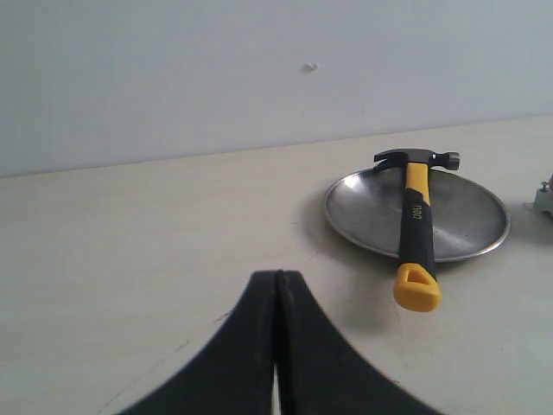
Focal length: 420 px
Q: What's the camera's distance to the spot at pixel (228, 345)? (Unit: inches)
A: Around 3.1 in.
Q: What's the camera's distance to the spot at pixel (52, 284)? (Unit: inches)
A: Around 17.1 in.
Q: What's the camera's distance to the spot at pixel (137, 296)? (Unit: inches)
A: Around 16.1 in.
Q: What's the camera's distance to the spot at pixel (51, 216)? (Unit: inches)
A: Around 21.8 in.
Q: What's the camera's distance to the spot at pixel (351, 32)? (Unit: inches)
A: Around 25.1 in.
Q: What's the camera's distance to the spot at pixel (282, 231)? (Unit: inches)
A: Around 19.2 in.
